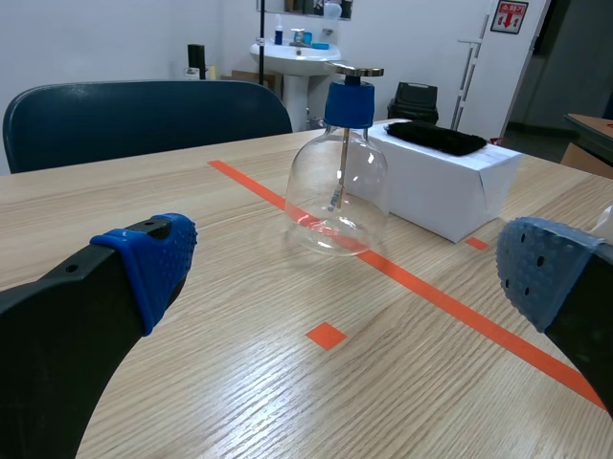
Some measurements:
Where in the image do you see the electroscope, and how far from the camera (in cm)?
340,172, 30 centimetres
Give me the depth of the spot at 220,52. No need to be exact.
About 246 centimetres.
